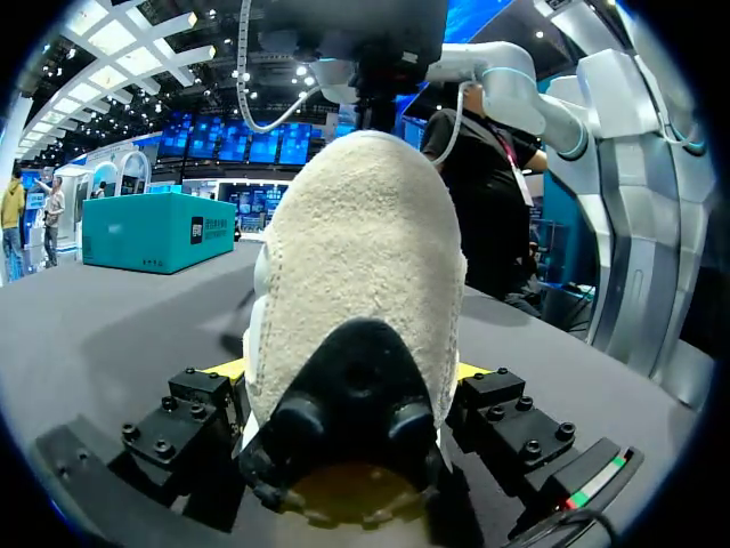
Which is farther from the spot the photo was taken from, the surface at <188, 179> or the surface at <549, 330>?
1) the surface at <549, 330>
2) the surface at <188, 179>
-> 2
Can you tell how far the surface at <313, 114> is from the camera?
1) 15.8 ft
2) 8.4 ft
-> 1
Can you tell how far the surface at <262, 101> is from the camera?
1) 6.2 ft
2) 9.4 ft
3) 14.4 ft
-> 3
What's farther from the viewpoint: the surface at <554, 207> or the surface at <203, 147>?
1) the surface at <554, 207>
2) the surface at <203, 147>
-> 2
